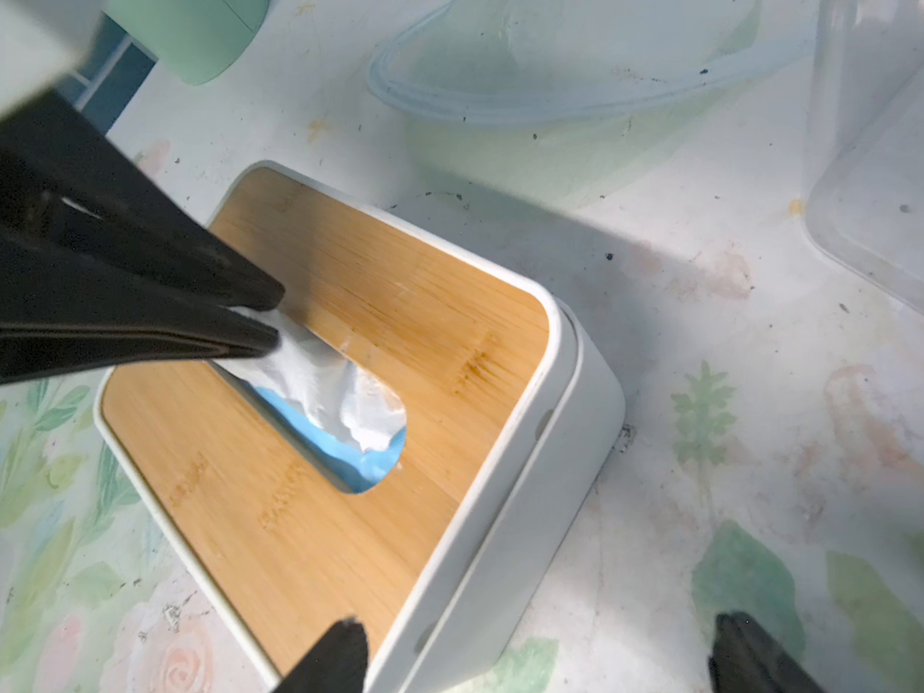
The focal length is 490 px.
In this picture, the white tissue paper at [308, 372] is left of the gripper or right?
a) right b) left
b
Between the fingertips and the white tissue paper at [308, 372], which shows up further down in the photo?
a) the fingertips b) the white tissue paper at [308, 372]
a
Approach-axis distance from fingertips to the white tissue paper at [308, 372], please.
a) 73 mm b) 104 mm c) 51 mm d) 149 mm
a
